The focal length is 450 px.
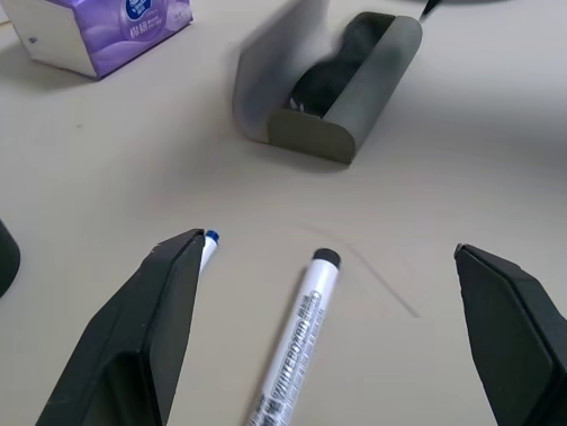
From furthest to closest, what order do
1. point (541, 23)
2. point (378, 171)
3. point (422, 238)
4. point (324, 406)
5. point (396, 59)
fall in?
1. point (541, 23)
2. point (396, 59)
3. point (378, 171)
4. point (422, 238)
5. point (324, 406)

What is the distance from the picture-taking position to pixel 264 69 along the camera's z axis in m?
0.312

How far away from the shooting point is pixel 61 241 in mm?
255

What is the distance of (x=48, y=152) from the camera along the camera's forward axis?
1.025 feet

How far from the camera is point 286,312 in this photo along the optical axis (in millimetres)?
212

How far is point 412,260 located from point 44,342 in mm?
185

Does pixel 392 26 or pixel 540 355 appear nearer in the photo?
pixel 540 355

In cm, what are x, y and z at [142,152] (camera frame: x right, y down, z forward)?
(-9.6, -4.1, 30.5)

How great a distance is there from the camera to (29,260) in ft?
0.809

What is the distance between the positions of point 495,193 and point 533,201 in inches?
0.81

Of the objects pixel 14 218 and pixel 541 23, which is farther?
pixel 541 23

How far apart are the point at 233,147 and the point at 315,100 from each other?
0.062 m

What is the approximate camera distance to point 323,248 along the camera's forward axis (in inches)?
8.82

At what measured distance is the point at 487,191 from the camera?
25.6cm

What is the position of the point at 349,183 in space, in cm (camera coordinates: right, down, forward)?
(4.0, -1.8, 26.9)

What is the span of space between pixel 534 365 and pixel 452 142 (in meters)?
0.228

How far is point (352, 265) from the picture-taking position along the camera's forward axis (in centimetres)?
22.8
